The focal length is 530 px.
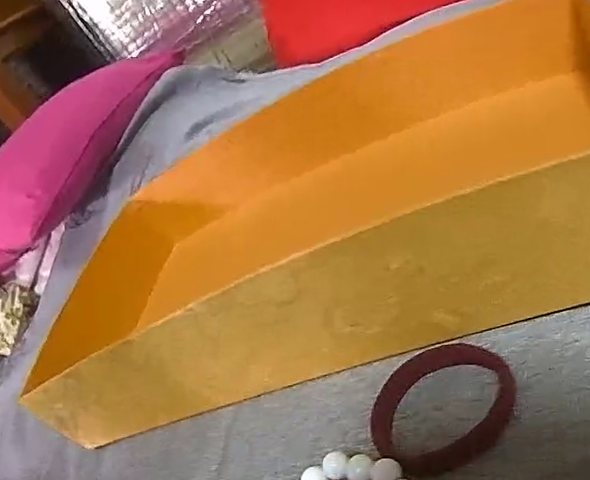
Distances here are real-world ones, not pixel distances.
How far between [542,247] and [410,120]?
0.690 ft

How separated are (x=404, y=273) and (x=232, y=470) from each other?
0.381 ft

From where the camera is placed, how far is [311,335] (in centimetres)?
20.3

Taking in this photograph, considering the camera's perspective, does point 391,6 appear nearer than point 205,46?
Yes

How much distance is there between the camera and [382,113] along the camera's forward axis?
34.9 cm

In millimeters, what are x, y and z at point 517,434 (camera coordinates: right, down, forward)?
(69, 59, 146)

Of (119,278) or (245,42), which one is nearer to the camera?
(119,278)

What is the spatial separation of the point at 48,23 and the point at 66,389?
1073mm

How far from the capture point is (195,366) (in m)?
0.23

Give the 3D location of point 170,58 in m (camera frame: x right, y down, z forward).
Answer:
(-0.205, -0.292, 0.795)

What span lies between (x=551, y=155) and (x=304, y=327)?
147 mm

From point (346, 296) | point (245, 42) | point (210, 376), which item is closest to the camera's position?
point (346, 296)

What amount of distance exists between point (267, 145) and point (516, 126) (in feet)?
0.57

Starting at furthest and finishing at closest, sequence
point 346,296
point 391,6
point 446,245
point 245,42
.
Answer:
point 245,42, point 391,6, point 346,296, point 446,245

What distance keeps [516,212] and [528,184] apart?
1.1cm

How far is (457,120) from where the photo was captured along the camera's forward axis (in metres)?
0.32

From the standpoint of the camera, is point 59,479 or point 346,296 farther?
point 59,479

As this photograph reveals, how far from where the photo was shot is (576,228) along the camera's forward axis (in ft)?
0.48

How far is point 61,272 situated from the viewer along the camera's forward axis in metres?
0.69

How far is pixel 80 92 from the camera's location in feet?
2.40

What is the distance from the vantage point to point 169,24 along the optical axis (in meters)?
1.04

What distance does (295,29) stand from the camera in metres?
0.80

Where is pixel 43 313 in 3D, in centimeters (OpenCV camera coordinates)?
(-34.3, 7.3, 66.2)
